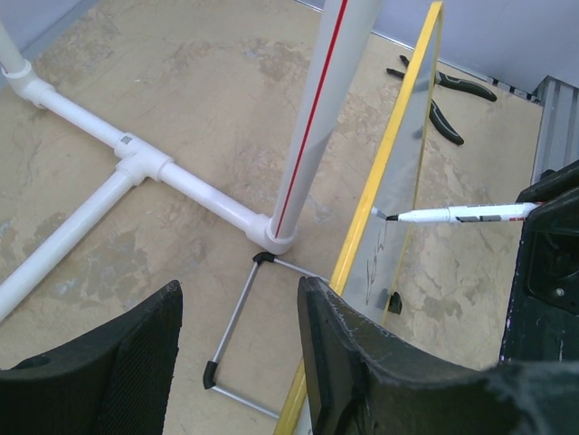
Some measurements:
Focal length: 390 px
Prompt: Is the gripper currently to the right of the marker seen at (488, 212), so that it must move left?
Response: Nope

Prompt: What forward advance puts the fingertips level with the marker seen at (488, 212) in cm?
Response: 6.9 centimeters

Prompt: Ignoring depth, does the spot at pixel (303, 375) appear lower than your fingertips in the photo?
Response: Yep

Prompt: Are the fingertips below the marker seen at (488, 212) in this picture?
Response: Yep

